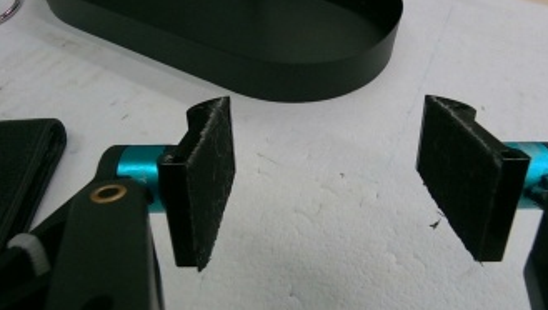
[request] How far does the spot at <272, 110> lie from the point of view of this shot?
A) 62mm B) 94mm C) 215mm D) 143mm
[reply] C
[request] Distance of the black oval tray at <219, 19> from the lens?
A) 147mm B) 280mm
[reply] B
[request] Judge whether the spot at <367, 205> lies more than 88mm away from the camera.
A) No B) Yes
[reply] B
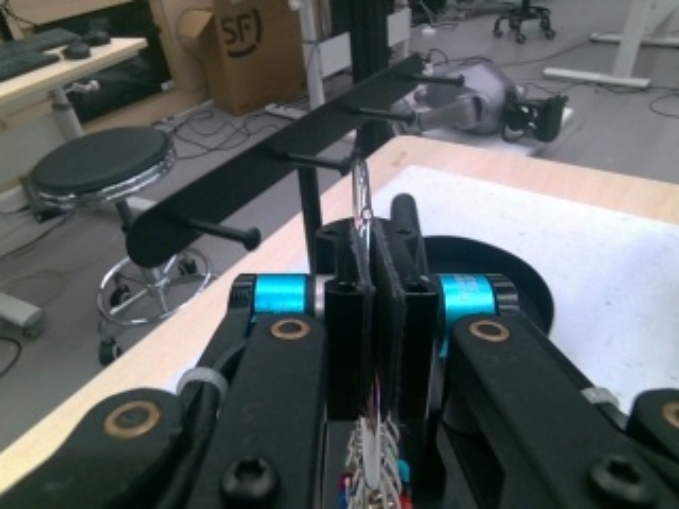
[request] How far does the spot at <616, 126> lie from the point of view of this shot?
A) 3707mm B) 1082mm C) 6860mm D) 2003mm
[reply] D
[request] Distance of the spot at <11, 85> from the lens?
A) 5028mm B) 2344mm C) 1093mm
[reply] C
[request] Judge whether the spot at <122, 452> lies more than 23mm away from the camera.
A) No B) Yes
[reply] B
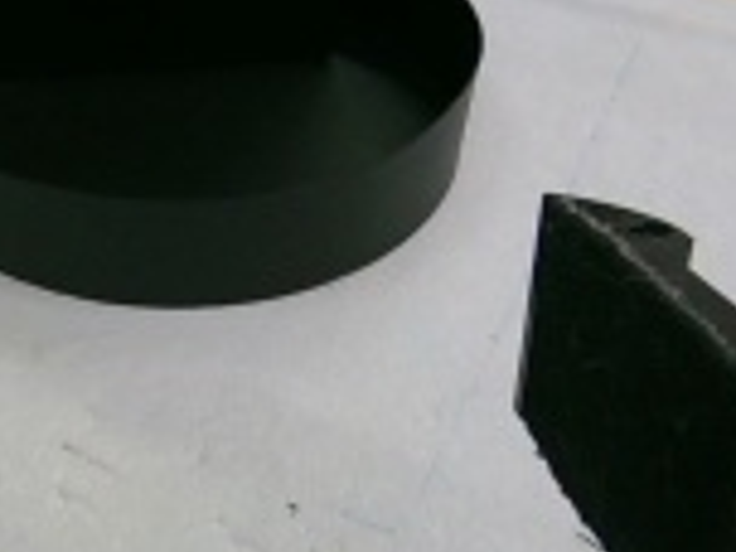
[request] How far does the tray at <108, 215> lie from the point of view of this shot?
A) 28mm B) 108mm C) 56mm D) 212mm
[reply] D
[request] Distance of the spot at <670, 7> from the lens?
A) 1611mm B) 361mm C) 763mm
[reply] B
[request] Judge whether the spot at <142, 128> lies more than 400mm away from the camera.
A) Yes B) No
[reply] B
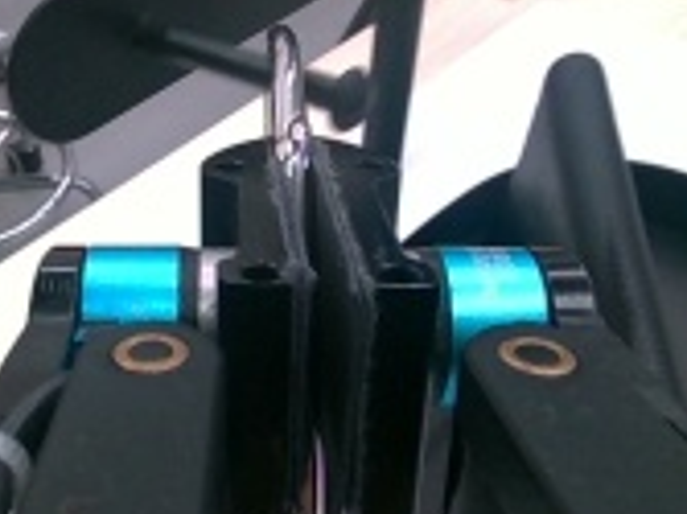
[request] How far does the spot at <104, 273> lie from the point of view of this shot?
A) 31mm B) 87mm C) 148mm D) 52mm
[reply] B
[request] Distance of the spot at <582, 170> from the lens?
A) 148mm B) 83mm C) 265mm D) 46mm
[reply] C
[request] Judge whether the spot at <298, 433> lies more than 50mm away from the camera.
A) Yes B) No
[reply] A
